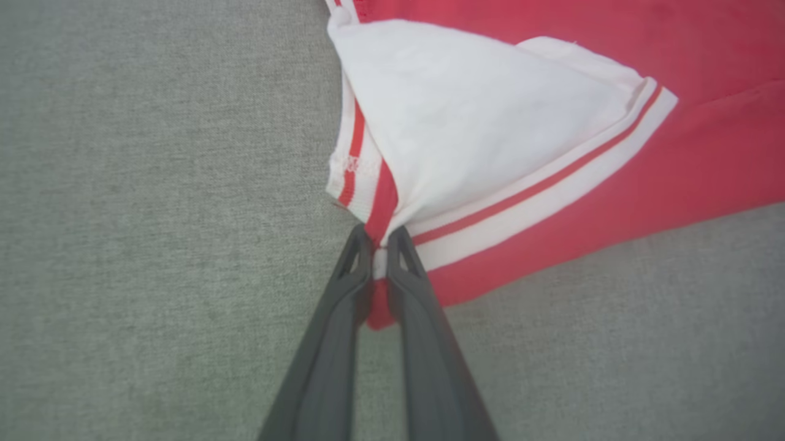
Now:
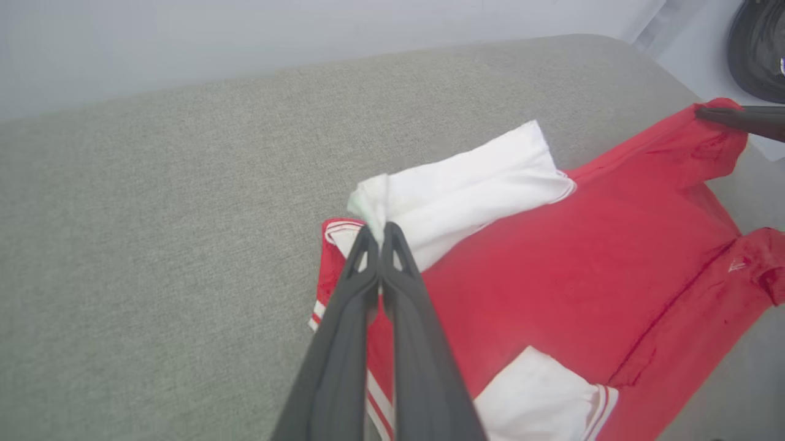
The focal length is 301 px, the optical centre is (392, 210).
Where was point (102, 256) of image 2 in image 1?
out of view
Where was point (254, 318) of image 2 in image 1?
[299, 55]
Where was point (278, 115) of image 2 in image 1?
out of view
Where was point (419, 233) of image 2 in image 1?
moved
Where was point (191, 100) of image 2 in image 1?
out of view
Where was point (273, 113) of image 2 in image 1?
out of view
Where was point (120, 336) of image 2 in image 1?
[144, 42]
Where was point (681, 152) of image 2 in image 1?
out of view
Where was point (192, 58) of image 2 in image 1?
out of view
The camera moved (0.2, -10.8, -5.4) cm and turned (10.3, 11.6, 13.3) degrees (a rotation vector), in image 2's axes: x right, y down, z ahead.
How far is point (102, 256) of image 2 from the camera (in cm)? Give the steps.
In image 1: out of view, so can't triangulate
Estimated depth ≈ 20.7 cm
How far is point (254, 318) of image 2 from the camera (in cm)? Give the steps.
In image 1: (299, 55)
Lens distortion: small
Corrected for the turn = (299, 55) rotated by (-10.3, -11.6, -13.3) degrees = (207, 139)
Disparity in y = 139 - 318 = -179 px
Pixels from centre = 139 - 210 = -71 px
Depth = (focal length * move down - pixels from centre * move ahead) / disparity = (301 * (-10.8) - (-71) * (-5.4)) / (-179) = (-3250.8 - 383.4) / (-179) = -3634.2 / (-179) = 20.3 cm
